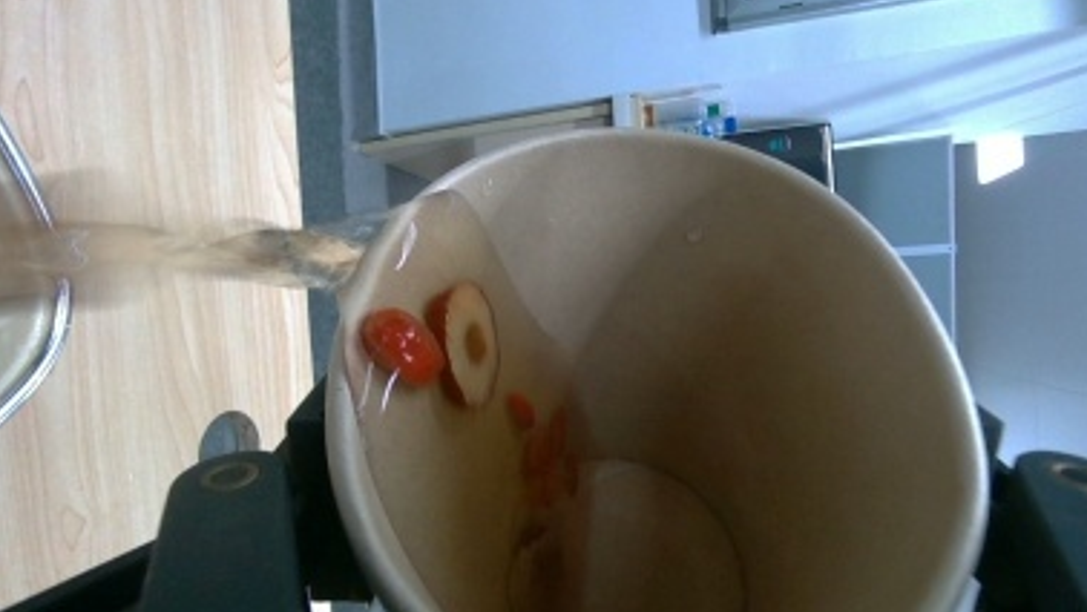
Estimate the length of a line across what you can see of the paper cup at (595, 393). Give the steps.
Physical span ~ 7.6 cm
Opposite edges: (326, 393), (967, 393)
Span in the image = 967 - 326 = 641 px
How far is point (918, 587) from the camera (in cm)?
6.6
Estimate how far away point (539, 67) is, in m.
1.477
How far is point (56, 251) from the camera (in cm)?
16.5
